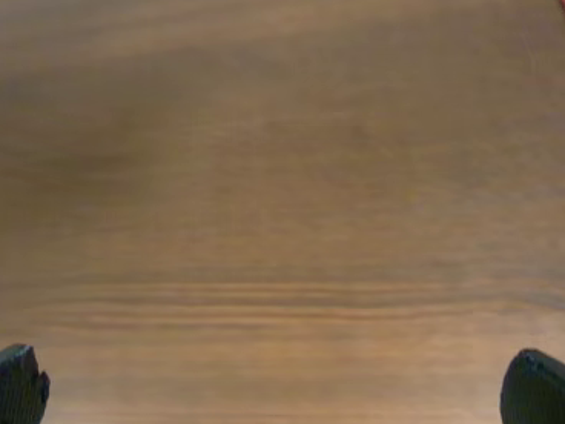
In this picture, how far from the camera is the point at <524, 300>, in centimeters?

38.1 centimeters

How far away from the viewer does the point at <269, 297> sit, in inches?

16.3 inches

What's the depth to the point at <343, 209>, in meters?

0.423 meters

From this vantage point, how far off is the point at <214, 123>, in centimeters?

46.5 centimeters

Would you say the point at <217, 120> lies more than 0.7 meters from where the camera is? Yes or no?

No

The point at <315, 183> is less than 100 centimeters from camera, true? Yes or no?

Yes

